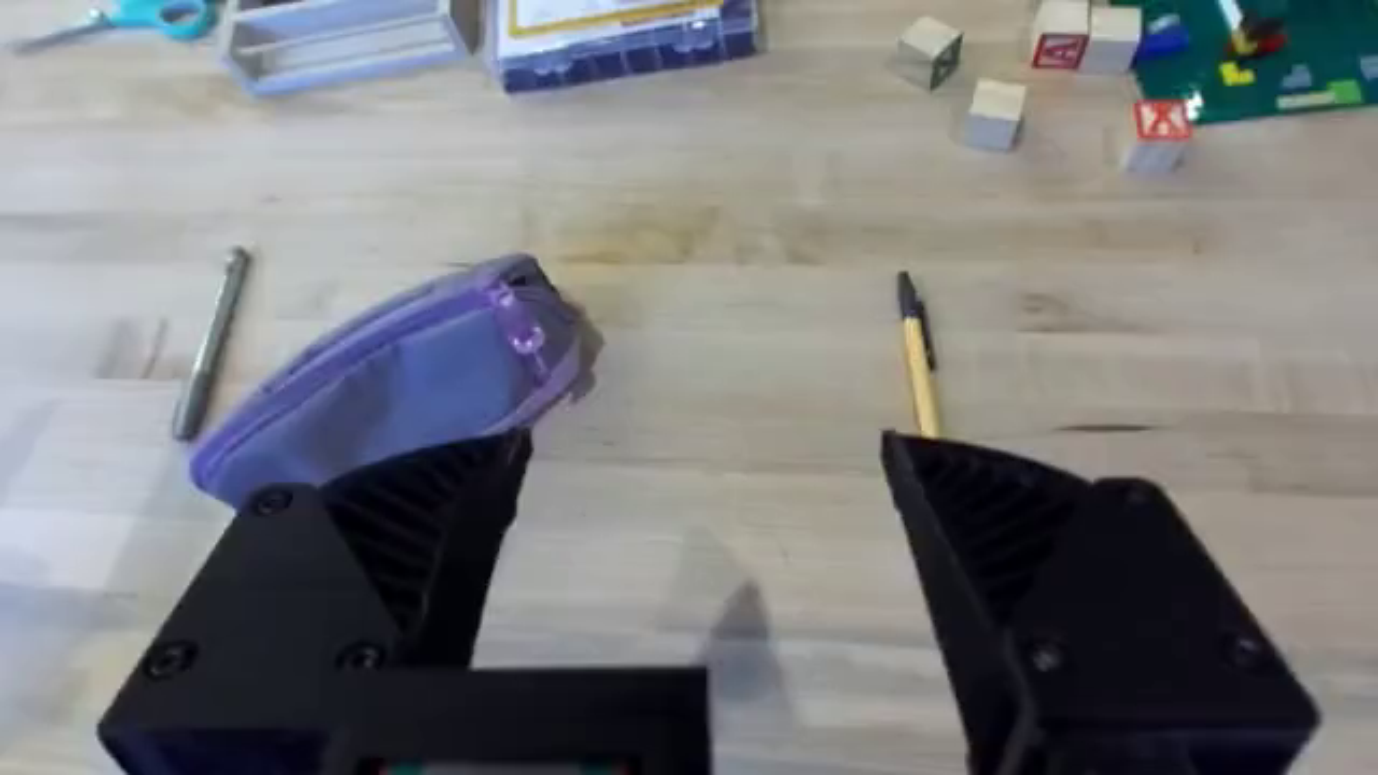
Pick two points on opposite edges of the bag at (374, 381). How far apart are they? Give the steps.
True size ≈ 19.7 cm
Opposite edges: (218, 427), (582, 322)
Size in pixels = sqrt((582 - 218)^2 + (427 - 322)^2) = 379 px
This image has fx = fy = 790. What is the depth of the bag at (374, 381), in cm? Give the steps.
Depth = focal length * true size / size in pixels = 790 * 19.7 / 379 = 41.1 cm
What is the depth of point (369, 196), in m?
0.572
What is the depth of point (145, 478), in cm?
50.1
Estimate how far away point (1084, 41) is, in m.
0.510
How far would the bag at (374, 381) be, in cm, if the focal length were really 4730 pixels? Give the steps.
Depth = focal length * true size / size in pixels = 4730 * 19.7 / 379 = 245.9 cm
